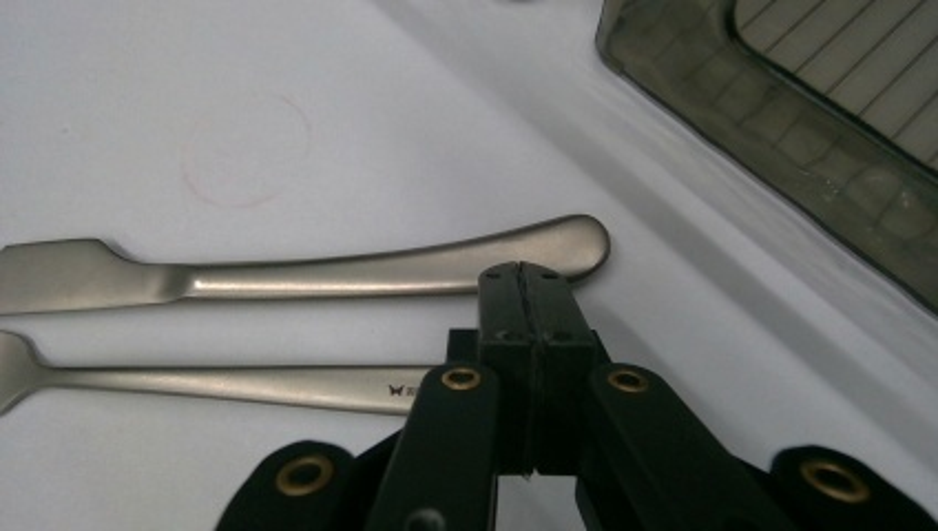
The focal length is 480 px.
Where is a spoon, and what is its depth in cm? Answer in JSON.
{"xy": [352, 388], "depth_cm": 11.7}
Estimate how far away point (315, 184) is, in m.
0.14
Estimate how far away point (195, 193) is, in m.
0.14
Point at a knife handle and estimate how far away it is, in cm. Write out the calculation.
Pixel: (565, 244)
Edge pixels: (198, 298), (608, 243)
Size in the image = sqrt((608 - 198)^2 + (298 - 243)^2) = 414 px
True size: about 10.7 cm
Distance = focal length * true size / size in the image = 480 * 10.7 / 414 = 12.4 cm
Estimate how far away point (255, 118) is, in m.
0.15
